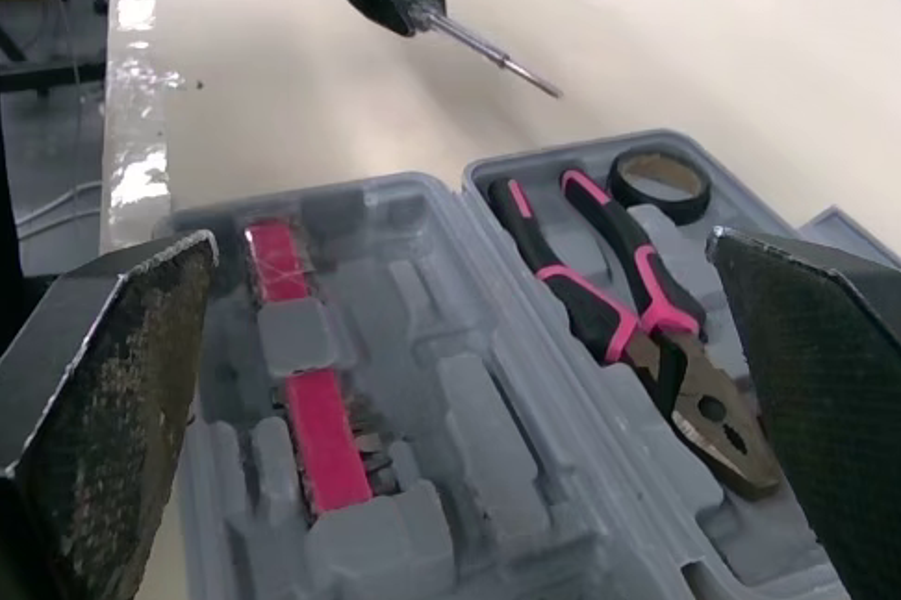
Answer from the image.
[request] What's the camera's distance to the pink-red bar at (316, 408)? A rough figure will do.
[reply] 0.22 metres
